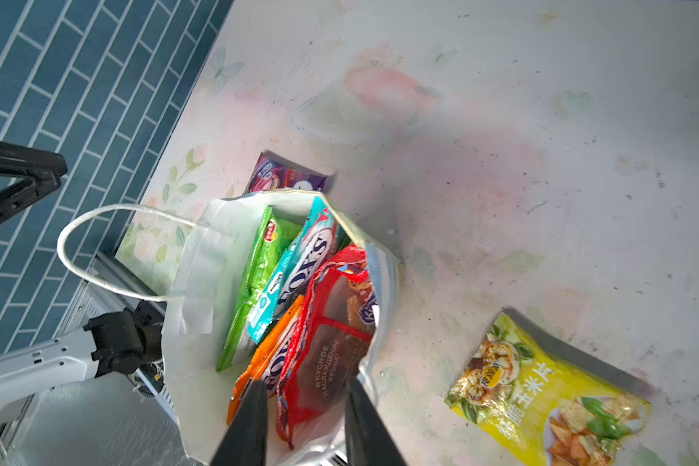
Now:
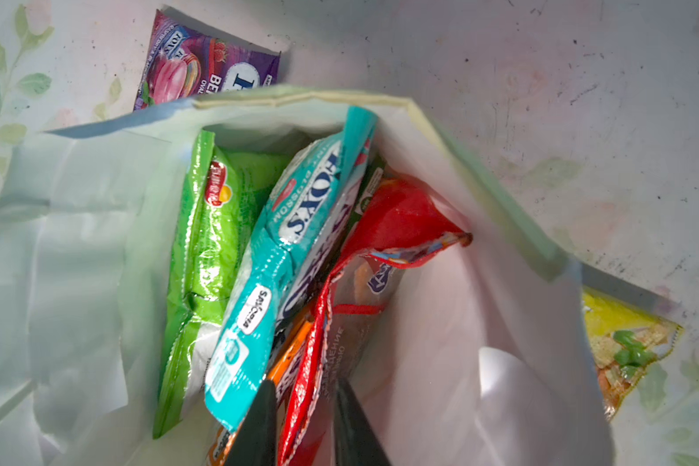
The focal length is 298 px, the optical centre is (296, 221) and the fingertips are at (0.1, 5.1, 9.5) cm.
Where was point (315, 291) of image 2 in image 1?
[308, 284]
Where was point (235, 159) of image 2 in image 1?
[281, 222]
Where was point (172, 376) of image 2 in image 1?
[232, 334]
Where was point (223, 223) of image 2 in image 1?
[271, 250]
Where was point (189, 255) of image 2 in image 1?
[252, 265]
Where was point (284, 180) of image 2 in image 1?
[299, 229]
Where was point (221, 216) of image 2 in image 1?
[270, 246]
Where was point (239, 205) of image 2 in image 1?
[280, 243]
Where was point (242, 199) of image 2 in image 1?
[282, 241]
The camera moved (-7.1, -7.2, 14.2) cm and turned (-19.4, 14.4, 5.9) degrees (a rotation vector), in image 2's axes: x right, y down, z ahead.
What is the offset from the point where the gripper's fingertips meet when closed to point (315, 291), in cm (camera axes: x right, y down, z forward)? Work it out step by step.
Match in image 1: (308, 284)
Lens distortion: small
Corrected for the turn = (308, 284) rotated by (19.4, -14.4, -5.9) degrees = (233, 184)
Parallax in y = 184 − 291 = -107 px
Pixels from centre = 184 − 221 = -37 px
Depth = (focal length × move down − pixels from centre × move ahead) ÷ parallax = (298 × (-7.2) − (-37) × 14.2) ÷ (-107) = (-2145.6 − (-525.4)) ÷ (-107) = -1620.2 ÷ (-107) = 15.1 cm
Right of the camera ≈ 0.9 cm
Down from the camera ≈ 3.3 cm
From the fingertips = (right, down, depth) − fingertips = (0.9, 3.3, 15.1) − (0.1, 5.1, 9.5) = (0.8, -1.8, 5.6) cm
If I closed now, would that point be between the fingertips? no
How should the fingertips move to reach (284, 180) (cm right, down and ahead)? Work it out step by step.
Match in image 1: (299, 229)
Lens distortion: small
Corrected for the turn = (299, 229) rotated by (19.4, -14.4, -5.9) degrees = (216, 127)
Parallax in x = 216 − 284 = -68 px
Pixels from centre = 216 − 296 = -80 px
Depth = (focal length × move right − pixels from centre × move ahead) ÷ parallax = (298 × (-7.1) − (-80) × 14.2) ÷ (-68) = (-2115.8 − (-1136)) ÷ (-68) = -979.8 ÷ (-68) = 14.4 cm
Right of the camera = (x − centre x) × depth ÷ focal length = (284 − 296) × 14.4 ÷ 298 = -0.6 cm
Down from the camera = (y − centre y) × depth ÷ focal length = (180 − 221) × 14.4 ÷ 298 = -2.0 cm
From the fingertips = (right, down, depth) − fingertips = (-0.6, -2.0, 14.4) − (0.1, 5.1, 9.5) = (-0.7, -7.1, 4.9) cm
If I closed now, would that point be between the fingertips? no
